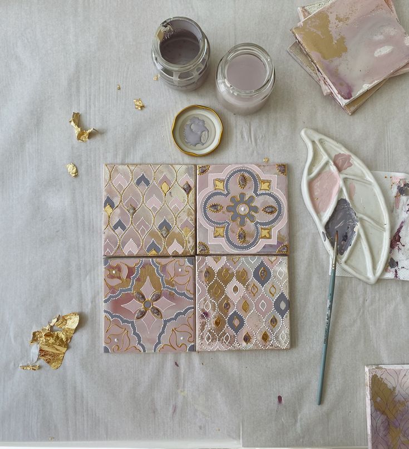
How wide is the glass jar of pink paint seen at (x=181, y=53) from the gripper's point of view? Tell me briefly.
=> Somewhere near 2.4 in.
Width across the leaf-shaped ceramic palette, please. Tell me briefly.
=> Probably around 3.1 in.
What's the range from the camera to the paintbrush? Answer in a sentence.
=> The camera is 24.8 in from the paintbrush.
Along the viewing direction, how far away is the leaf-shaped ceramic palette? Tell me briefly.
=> Estimated at 25.3 in.
